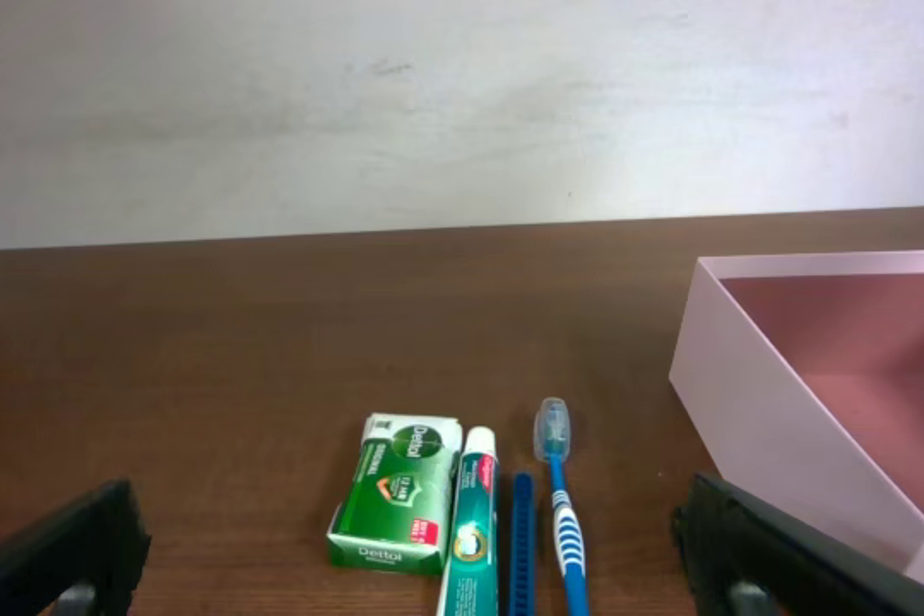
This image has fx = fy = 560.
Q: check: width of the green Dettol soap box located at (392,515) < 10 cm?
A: yep
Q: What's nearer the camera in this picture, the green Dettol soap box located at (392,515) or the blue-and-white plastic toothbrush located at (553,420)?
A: The nearer one is the green Dettol soap box.
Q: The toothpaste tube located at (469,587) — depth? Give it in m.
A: I'd estimate 0.248 m.
